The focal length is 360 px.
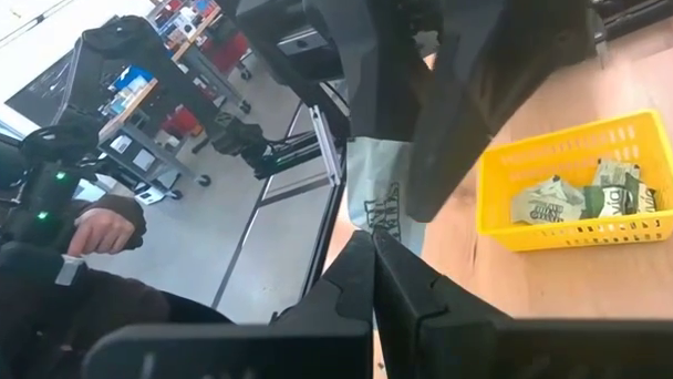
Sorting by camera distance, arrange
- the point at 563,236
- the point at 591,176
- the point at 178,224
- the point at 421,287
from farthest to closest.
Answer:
the point at 178,224 > the point at 591,176 > the point at 563,236 > the point at 421,287

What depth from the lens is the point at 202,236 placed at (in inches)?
107.03

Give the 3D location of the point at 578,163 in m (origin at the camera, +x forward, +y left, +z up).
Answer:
(0.366, -0.250, 0.027)

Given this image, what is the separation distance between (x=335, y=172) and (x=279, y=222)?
5.195ft

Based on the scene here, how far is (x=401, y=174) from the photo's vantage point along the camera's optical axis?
11.2 centimetres

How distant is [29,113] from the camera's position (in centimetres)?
336.3

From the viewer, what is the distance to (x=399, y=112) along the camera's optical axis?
118 mm

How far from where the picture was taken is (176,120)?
3492 mm

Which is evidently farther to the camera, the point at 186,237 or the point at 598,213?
the point at 186,237

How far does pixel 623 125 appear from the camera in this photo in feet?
1.068

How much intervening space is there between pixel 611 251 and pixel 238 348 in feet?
1.252

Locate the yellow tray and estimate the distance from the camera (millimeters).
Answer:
[637, 137], 327 millimeters

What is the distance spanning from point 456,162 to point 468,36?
0.125ft

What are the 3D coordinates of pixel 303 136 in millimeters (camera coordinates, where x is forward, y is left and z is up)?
(837, 77, 123)

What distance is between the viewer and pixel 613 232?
11.63 inches

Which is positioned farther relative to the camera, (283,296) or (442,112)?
(283,296)

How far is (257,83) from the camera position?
4028 mm

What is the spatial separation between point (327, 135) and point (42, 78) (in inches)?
160.49
